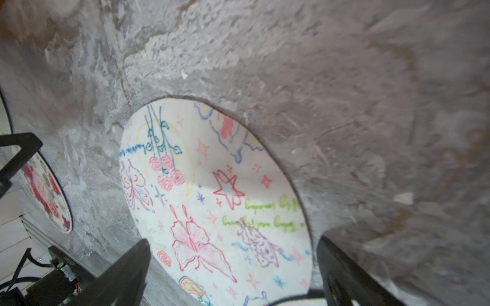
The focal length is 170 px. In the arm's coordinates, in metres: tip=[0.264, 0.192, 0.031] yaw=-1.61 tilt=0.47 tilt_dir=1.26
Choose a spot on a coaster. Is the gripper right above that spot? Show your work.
Coaster: at (217, 213)
Spot straight below the gripper: (251, 223)
Error right in the picture ~ -0.027 m
Error up in the picture ~ -0.002 m
Picture right, in the arm's axes = (cos(yaw), sin(yaw)) = (cos(-1.61), sin(-1.61)) = (-0.039, -0.999)
Picture up, in the arm's axes = (-sin(yaw), cos(yaw)) = (0.999, -0.039)
Move = error right * picture right + error up * picture up = -0.027 * (-0.039, -0.999) + (-0.002) * (0.999, -0.039) = (-0.001, 0.027) m
Target = tip + move = (0.264, 0.192) + (-0.001, 0.027) = (0.263, 0.219) m
Distance to move = sqrt((-0.001)**2 + 0.027**2) = 0.027 m
Lined up (within 0.02 m)? 0.027 >= 0.02, so no
